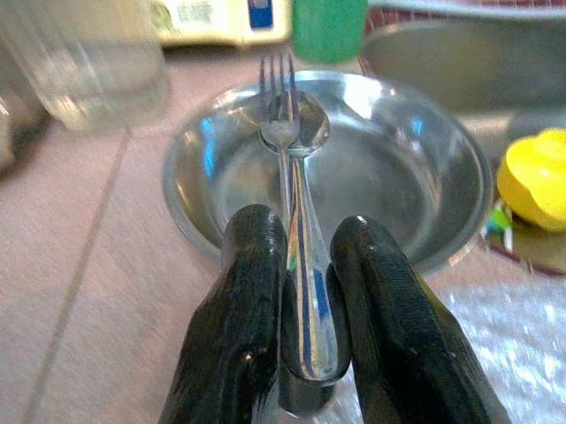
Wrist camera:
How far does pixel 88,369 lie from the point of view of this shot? 14.8 centimeters
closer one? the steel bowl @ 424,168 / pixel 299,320 Pixel 299,320
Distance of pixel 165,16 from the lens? 26.1 centimeters
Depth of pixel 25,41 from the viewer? 19.6 centimeters
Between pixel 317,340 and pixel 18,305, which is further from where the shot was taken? Pixel 18,305
